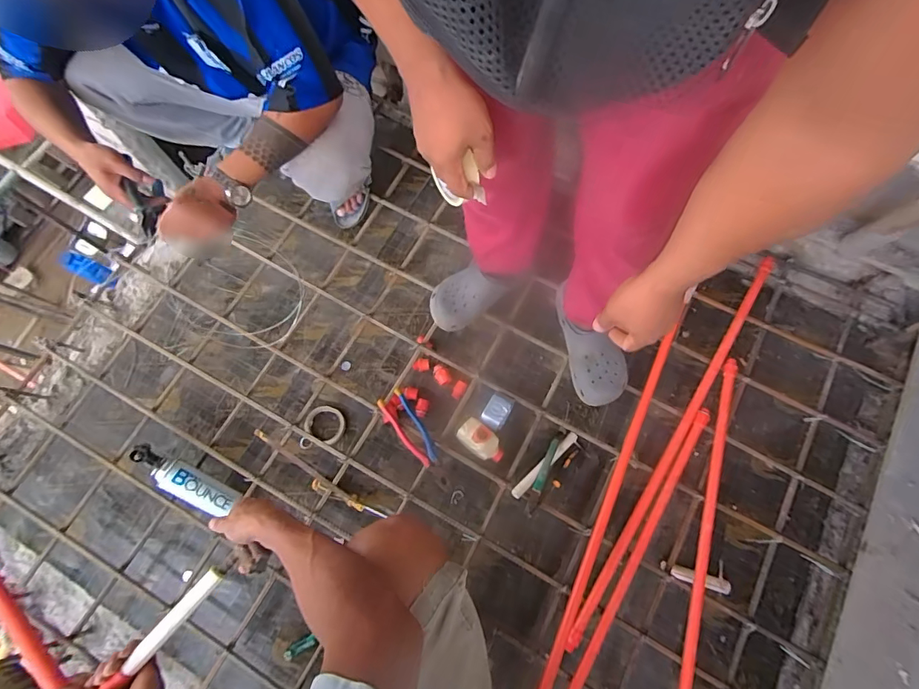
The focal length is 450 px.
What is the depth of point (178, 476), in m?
0.936
